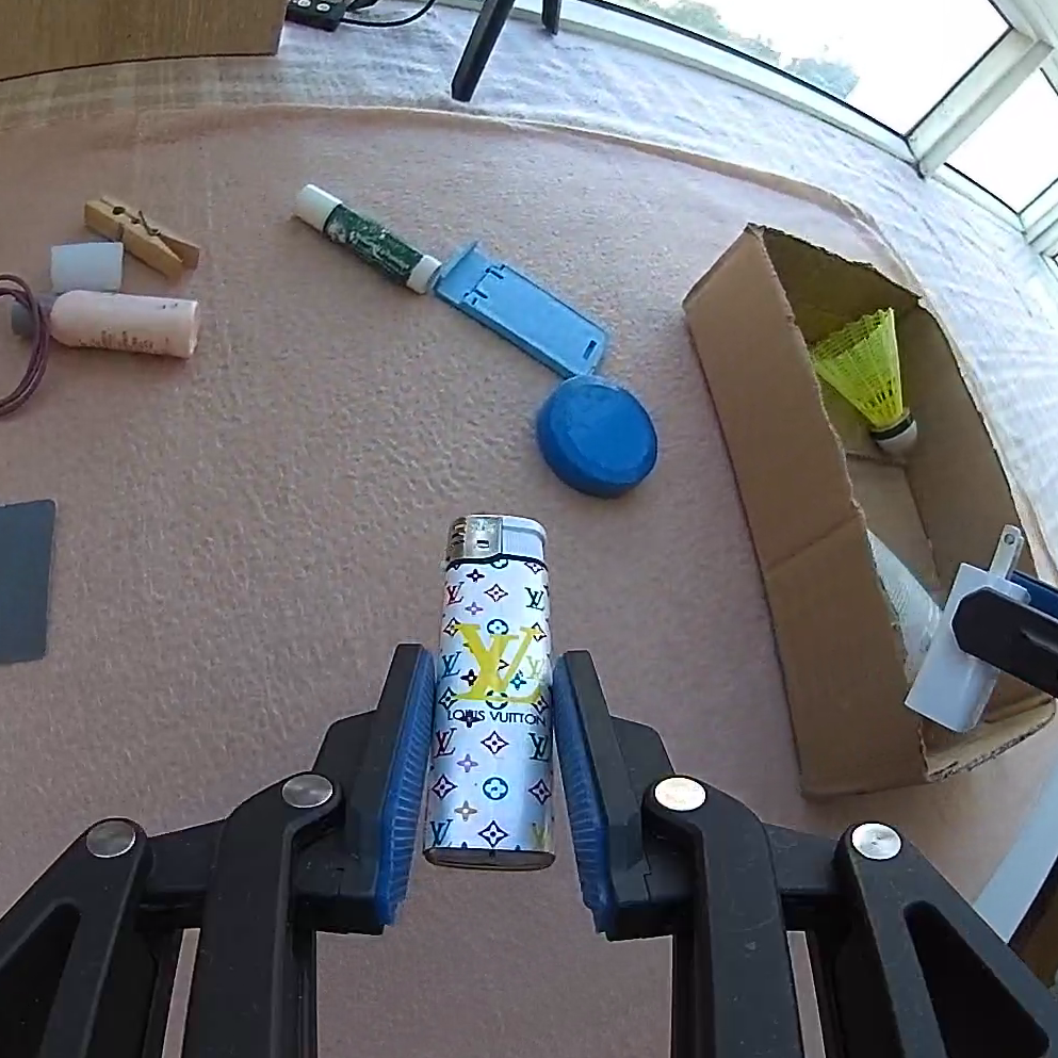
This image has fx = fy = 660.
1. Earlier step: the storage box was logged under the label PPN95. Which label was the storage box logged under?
PPN95
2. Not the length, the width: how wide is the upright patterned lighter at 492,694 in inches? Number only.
0.8
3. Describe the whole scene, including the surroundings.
A gripper with blue pads holds a white, colourfully patterned lighter over a pinkish cloth, where a clothespin, a green and white tube, a light blue plastic piece and a round blue object lie. On the right, a second gripper holds a white object over an open cardboard box containing a yellow shuttlecock. Bright windows and a whitish cloth are in the background.
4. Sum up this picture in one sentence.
A black and blue gripper holds a patterned lighter above a pinkish cloth with small household items and an open cardboard box on it.
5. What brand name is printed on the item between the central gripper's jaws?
Louis Vuitton
